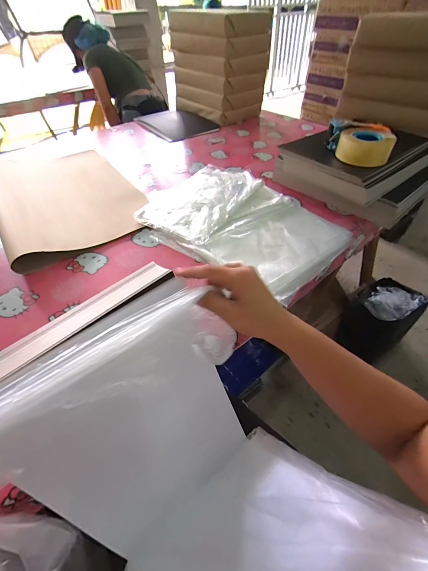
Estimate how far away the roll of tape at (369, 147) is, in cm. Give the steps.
Endpoints: (336, 147), (393, 147)
Real size ~ 14.7 cm
Apparent size = 393 - 336 = 57 px
Focal length ~ 280 px
Depth = focal length * real size / apparent size = 280 * 14.7 / 57 = 72.2 cm
